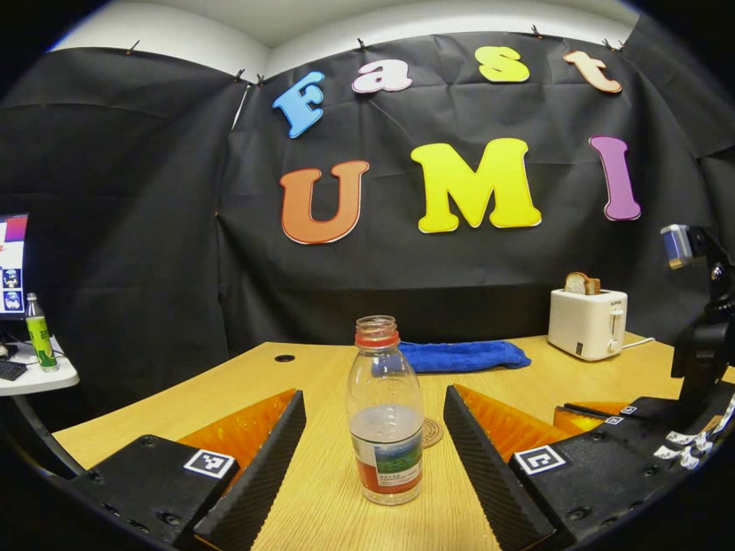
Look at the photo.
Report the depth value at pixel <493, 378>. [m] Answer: Approximately 0.439 meters.
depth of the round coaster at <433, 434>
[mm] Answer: Approximately 290 millimeters.
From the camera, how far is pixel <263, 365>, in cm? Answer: Approximately 58.1 centimeters.
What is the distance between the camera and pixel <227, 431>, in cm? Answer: Approximately 9.1 centimeters.
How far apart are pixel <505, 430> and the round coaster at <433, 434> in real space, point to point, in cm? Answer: Approximately 25.0 centimeters.
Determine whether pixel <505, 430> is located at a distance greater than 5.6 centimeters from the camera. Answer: Yes.
